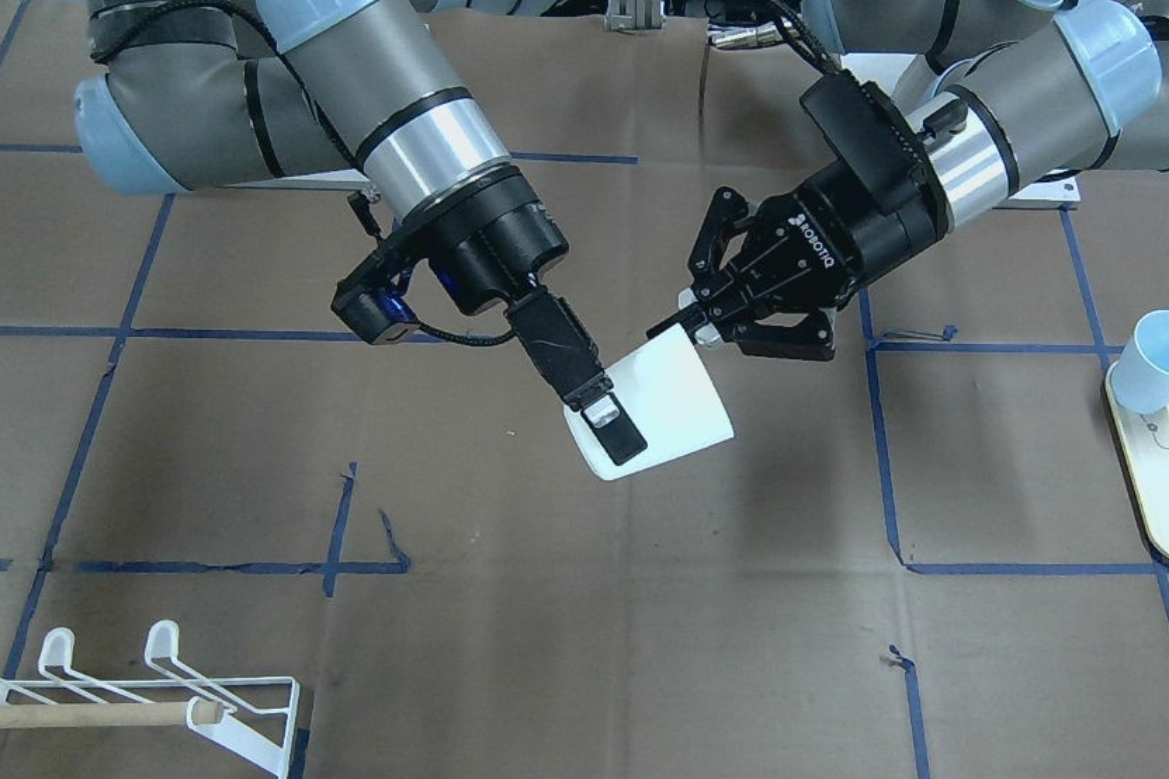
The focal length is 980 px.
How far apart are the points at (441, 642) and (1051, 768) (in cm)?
50.7
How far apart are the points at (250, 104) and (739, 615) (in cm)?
52.9
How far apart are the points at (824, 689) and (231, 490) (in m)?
0.547
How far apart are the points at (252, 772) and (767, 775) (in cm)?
39.8
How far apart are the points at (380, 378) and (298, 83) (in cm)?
37.2
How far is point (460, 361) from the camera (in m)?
0.951
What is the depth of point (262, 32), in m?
0.958
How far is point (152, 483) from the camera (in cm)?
86.9
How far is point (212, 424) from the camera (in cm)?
90.3
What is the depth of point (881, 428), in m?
0.938
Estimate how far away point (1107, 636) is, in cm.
84.1
